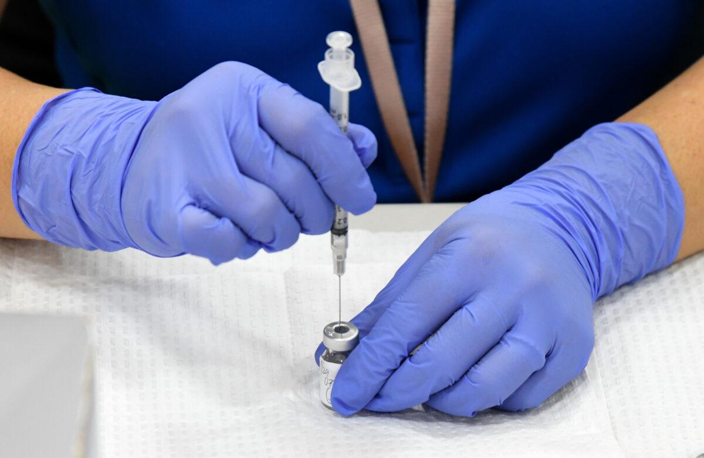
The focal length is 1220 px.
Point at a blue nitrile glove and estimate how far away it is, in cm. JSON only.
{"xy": [516, 283], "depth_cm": 46.1}
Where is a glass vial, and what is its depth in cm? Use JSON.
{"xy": [335, 354], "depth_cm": 47.5}
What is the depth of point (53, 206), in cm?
49.3
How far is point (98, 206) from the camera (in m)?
0.48
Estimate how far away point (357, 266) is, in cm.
54.3
